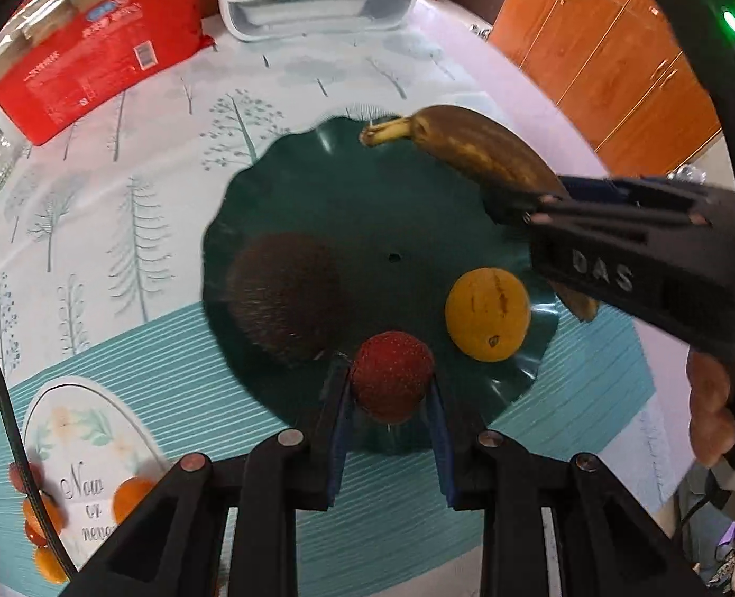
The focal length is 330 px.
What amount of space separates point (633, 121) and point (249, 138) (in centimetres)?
168.1

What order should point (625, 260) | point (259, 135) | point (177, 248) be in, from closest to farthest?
1. point (625, 260)
2. point (177, 248)
3. point (259, 135)

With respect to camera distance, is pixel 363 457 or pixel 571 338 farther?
pixel 571 338

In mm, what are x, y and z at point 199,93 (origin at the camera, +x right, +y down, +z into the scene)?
(-185, -218, 264)

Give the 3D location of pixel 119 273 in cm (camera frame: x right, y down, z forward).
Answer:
(-19.3, -1.8, 19.8)

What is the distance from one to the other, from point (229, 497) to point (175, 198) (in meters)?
0.23

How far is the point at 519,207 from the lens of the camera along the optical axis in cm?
12.9

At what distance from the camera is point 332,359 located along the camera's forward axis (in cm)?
18.7

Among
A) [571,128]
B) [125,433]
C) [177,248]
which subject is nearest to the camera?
[125,433]

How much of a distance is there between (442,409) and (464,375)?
10.6 cm

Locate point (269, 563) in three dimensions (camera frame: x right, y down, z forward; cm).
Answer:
(-1.8, 4.8, 4.2)

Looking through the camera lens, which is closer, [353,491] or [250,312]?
[250,312]

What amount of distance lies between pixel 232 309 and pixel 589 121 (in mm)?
1862

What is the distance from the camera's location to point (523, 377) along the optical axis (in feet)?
0.60

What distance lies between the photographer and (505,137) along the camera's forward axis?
136 millimetres

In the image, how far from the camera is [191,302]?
0.654ft

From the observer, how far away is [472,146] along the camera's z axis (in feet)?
0.46

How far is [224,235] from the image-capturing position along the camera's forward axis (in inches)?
7.54

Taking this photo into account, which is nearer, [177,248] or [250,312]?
[250,312]

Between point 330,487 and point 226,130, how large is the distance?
0.957ft

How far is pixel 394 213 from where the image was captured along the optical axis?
22.5 centimetres

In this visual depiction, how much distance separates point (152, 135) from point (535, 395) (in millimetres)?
409

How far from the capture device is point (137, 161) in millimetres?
230
